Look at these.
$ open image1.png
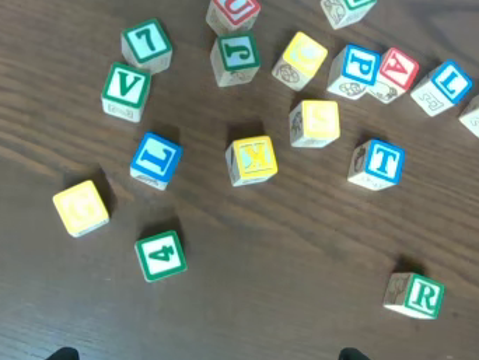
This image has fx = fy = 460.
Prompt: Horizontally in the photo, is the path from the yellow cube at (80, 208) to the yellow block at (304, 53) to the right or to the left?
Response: Right.

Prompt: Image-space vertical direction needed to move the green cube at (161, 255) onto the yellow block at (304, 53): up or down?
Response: Up.

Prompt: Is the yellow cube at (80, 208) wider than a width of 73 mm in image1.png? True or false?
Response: False.

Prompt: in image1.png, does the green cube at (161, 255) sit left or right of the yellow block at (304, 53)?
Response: Left.

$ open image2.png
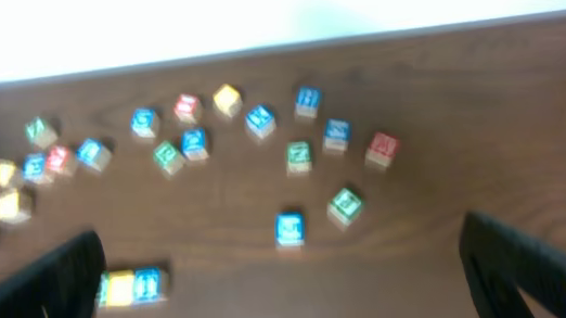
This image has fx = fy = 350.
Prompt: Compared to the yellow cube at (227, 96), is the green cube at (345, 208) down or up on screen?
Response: Down.

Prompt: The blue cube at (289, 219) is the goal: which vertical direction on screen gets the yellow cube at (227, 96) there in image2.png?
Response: Down.

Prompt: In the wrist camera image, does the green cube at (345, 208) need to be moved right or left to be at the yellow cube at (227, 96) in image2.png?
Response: Left.

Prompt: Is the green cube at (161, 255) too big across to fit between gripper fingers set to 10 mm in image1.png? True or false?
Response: True.

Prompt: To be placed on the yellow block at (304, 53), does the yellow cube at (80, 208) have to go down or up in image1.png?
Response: Up.

